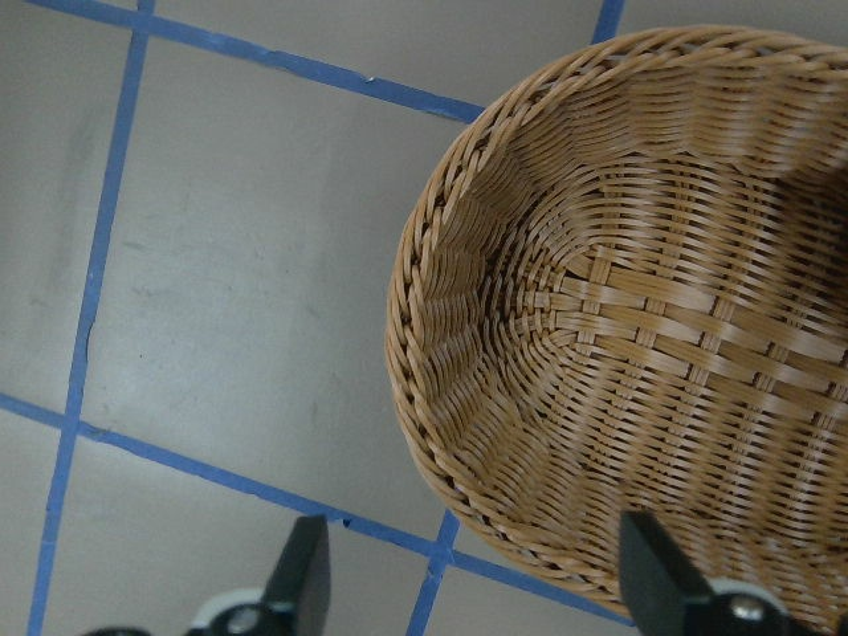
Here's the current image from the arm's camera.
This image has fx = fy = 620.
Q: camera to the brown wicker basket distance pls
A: Around 11.9 inches
